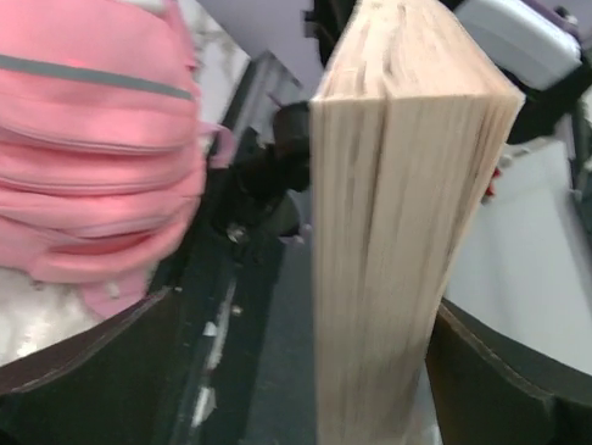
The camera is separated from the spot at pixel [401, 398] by 0.129 m.
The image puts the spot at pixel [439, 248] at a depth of 0.107 m.
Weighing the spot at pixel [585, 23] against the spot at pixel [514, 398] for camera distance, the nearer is the spot at pixel [514, 398].
